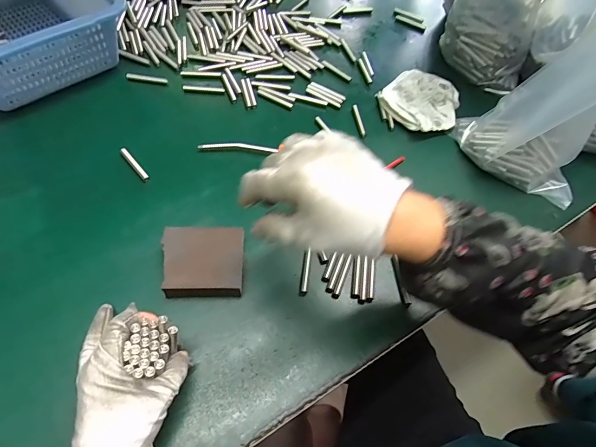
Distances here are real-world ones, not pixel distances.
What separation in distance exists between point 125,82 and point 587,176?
65.7 centimetres

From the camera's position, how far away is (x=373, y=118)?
1.742ft

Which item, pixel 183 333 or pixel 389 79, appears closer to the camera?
pixel 183 333

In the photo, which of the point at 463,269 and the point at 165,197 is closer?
the point at 463,269

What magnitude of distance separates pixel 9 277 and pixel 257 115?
344mm

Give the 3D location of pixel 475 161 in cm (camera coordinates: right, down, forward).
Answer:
(23.7, -8.3, 48.3)

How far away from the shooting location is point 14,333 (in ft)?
1.102

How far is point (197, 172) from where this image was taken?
1.463 feet

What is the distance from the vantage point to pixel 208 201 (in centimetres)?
42.4

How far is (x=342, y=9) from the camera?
0.675m

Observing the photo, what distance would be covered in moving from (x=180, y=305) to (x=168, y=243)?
64mm

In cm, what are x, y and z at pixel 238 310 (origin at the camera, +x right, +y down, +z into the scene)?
(-6.0, 8.8, 36.5)

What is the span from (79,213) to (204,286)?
18.1 centimetres

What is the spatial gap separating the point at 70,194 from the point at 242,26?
0.392 m

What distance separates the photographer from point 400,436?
1.519 feet

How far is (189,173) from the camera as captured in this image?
1.460 ft

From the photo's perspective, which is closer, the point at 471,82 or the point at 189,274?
the point at 189,274

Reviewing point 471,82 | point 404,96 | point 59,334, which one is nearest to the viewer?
point 59,334

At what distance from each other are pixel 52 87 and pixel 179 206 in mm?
263

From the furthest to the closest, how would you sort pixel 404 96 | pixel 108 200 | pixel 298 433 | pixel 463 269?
pixel 298 433 → pixel 404 96 → pixel 108 200 → pixel 463 269

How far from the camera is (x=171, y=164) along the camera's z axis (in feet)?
1.471

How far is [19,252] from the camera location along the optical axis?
0.378 metres

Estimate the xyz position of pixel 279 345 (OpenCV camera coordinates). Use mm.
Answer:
(-18, 118, 350)
